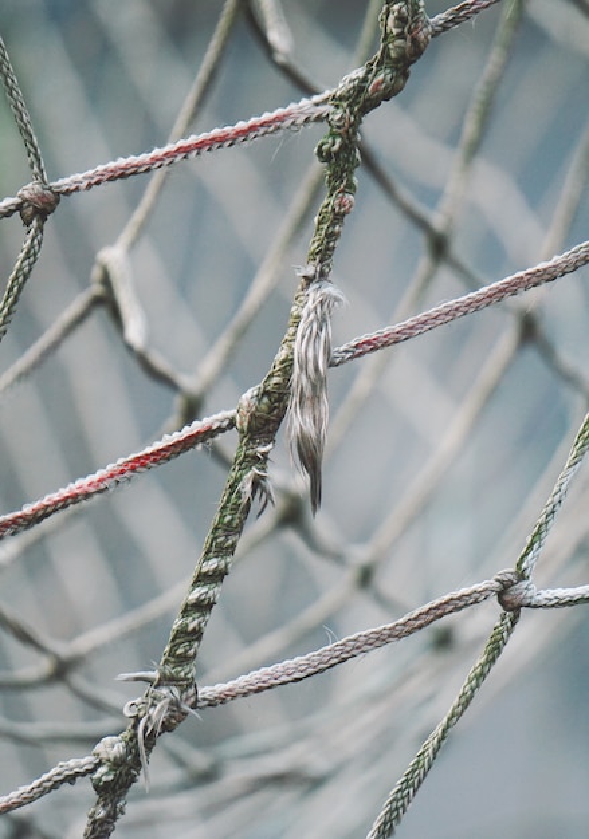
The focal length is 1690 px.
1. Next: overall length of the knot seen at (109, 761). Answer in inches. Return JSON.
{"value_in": 0.5}
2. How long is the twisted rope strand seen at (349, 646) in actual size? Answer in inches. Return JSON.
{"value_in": 2.6}
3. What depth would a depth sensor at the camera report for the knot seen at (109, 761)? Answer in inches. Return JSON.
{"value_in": 13.3}
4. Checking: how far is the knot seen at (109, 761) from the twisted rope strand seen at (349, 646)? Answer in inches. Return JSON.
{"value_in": 2.1}
